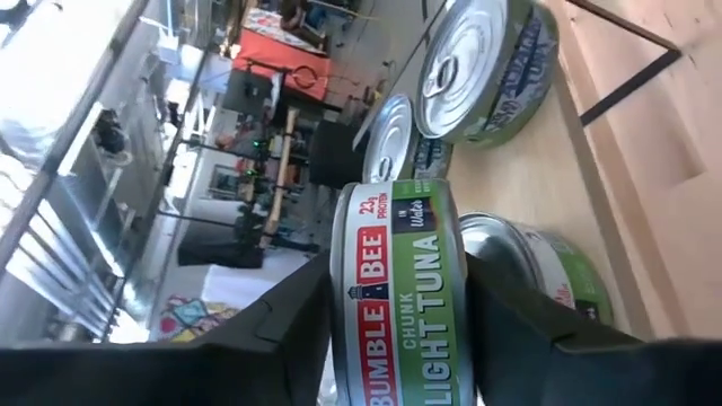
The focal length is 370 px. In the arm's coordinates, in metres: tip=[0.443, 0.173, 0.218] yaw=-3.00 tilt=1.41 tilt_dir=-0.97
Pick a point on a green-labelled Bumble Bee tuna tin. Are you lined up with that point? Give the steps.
Green-labelled Bumble Bee tuna tin: at (397, 305)
Going straight down, the gripper lands at: (597, 308)
Offset right in the image ≈ 0.016 m, ignoring height (the point only appears left of the landing spot because of the viewpoint)
Offset up in the image ≈ -0.021 m
Image right, in the arm's axes = (cos(yaw), sin(yaw)) = (cos(-3.00), sin(-3.00)) = (-0.990, -0.141)
Image up, in the arm's axes = (-sin(yaw), cos(yaw)) = (0.141, -0.990)
Move = offset right * image right + offset up * image up = 0.016 * (-0.990, -0.141) + (-0.021) * (0.141, -0.990) = (-0.019, 0.019) m
New position = tip + move = (0.443, 0.173) + (-0.019, 0.019) = (0.424, 0.192) m
Distance to move = sqrt((-0.019)^2 + 0.019^2) = 0.027 m
Lined up (within 0.02 m)? 0.027 >= 0.02, so no
